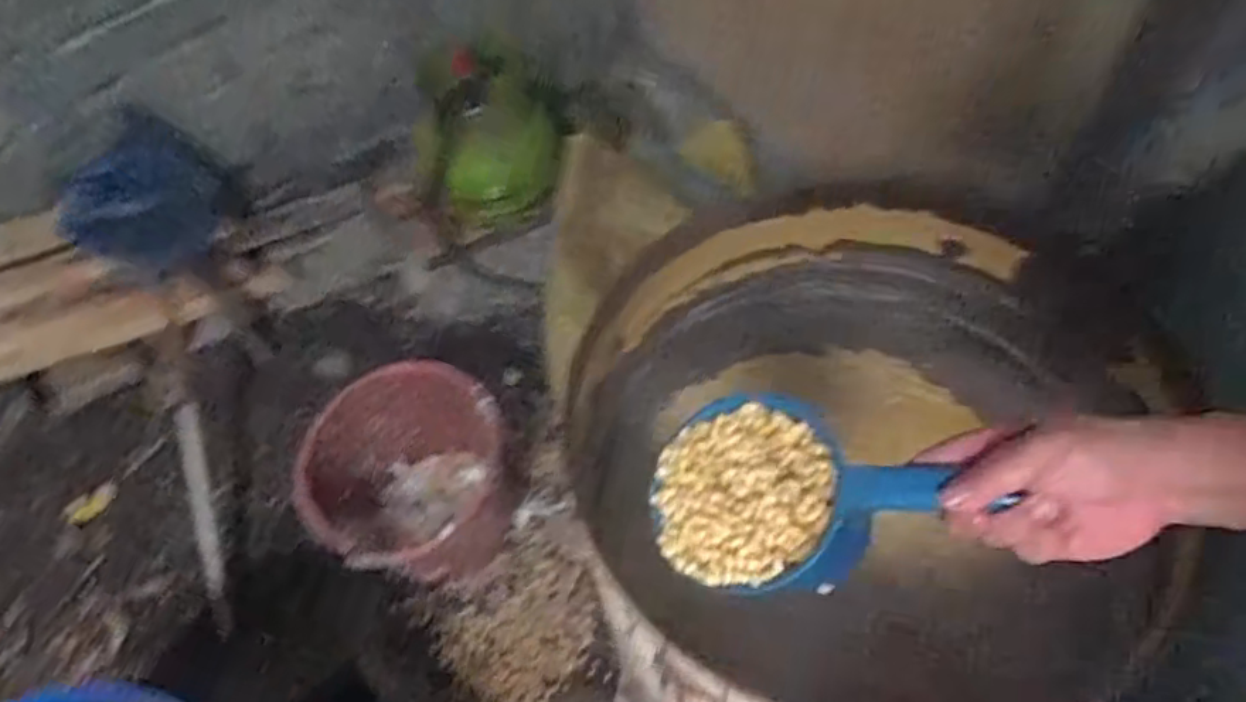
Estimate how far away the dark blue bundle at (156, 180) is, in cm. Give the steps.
Opposite edges: (79, 167), (208, 250)
Physical size: about 27.0 cm
Size in the image = sqrt((208 - 79)^2 + (250 - 167)^2) = 153 px
Focal length: about 840 px
Depth = focal length * physical size / size in the image = 840 * 27.0 / 153 = 148.2 cm
